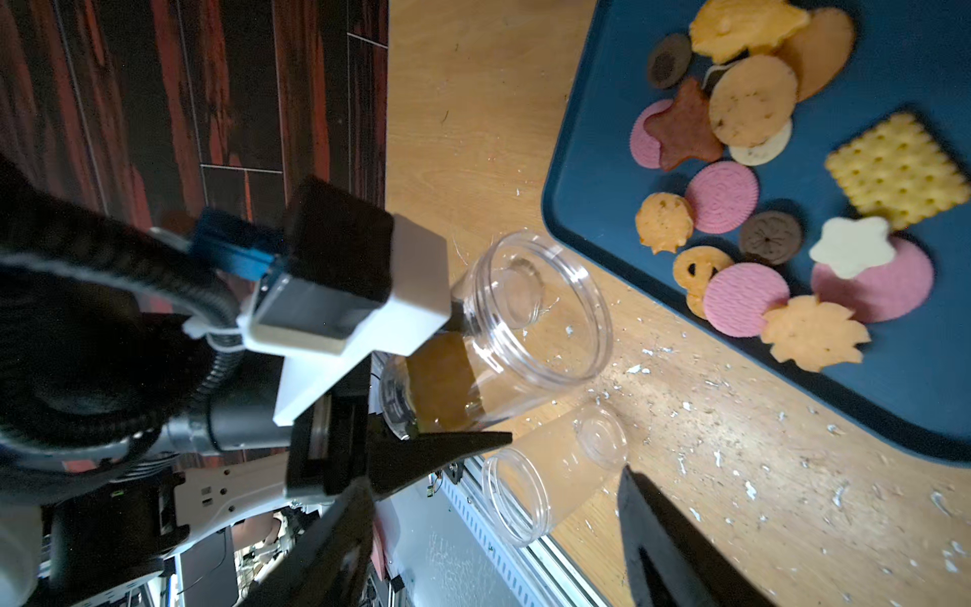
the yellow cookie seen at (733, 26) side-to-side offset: Right by 13.9 cm
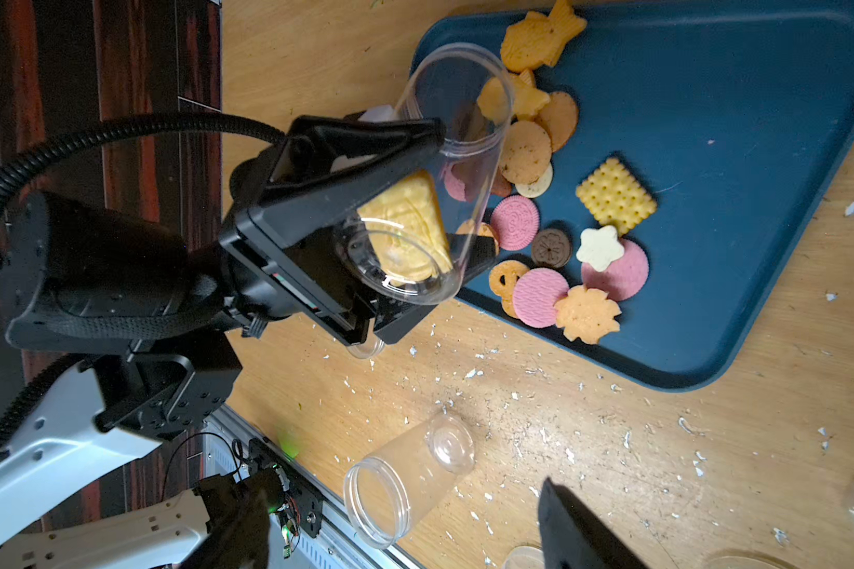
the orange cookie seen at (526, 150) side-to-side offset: Right by 9.7 cm
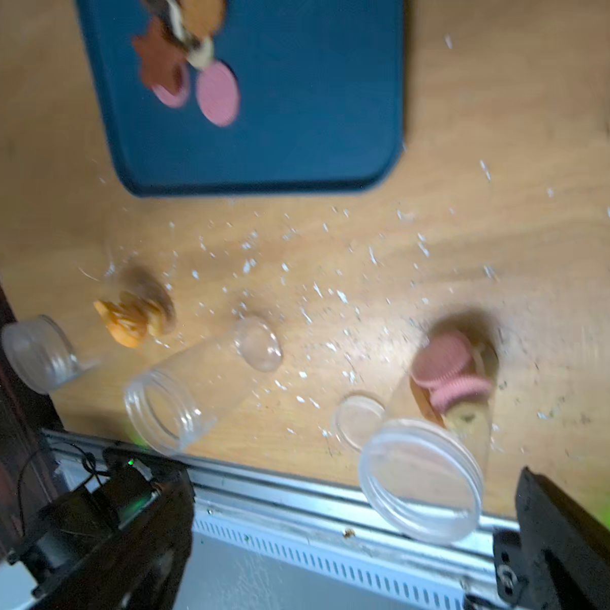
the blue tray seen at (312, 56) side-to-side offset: Left by 3.0 cm
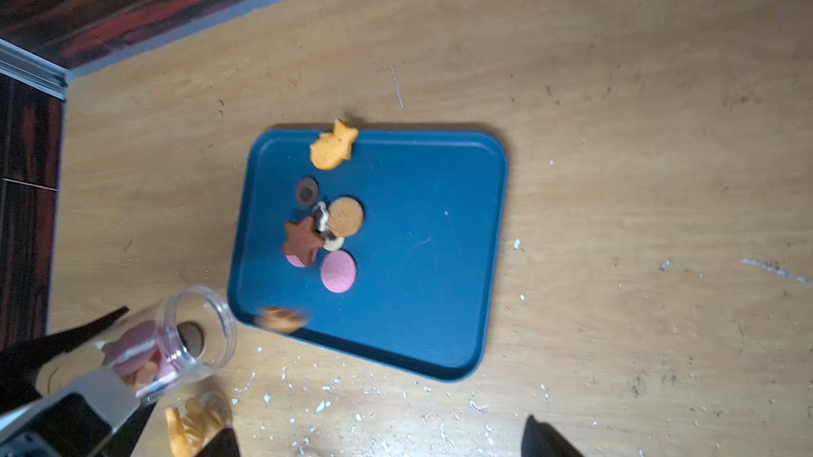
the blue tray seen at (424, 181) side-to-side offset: Right by 4.5 cm
